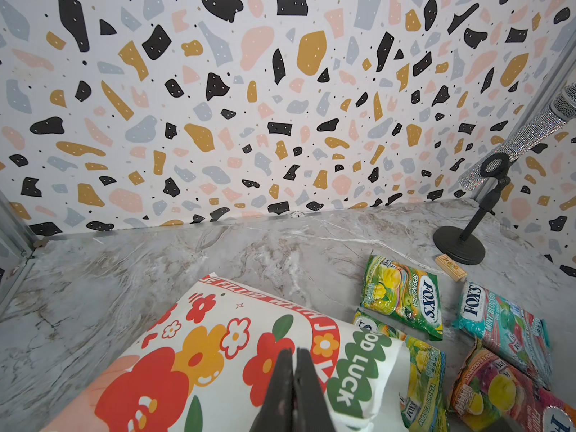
Prompt: Answer this for the image: the spot at x=90, y=119 closer to the camera than the spot at x=228, y=198? Reply YES or NO.
Response: YES.

Prompt: What's the camera's distance to the spot at x=265, y=418? A rough figure will do.
Response: 6 centimetres.

Prompt: Which is closer: the spot at x=360, y=314, the spot at x=67, y=255?
Response: The spot at x=360, y=314.

Prompt: what depth is the spot at x=566, y=358 at
A rough figure will do.
Response: 39 centimetres.

